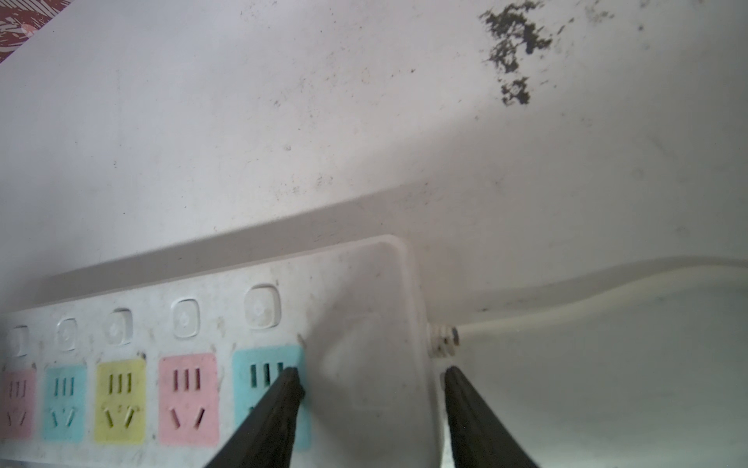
- how far do the fingers have to go forward to get to the white power strip at (138, 371)
- 2.1 cm
- Does the white power strip at (138, 371) lie on the left-hand or right-hand side of the gripper?
a) left
b) right
- a
